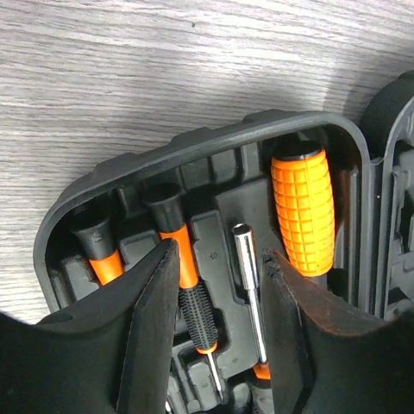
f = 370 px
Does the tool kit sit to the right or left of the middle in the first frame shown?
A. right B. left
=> A
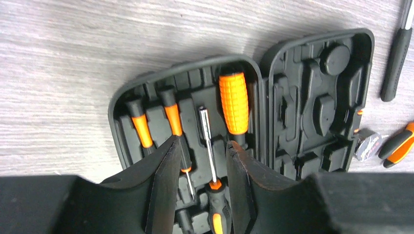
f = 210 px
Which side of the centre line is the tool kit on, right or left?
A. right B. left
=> A
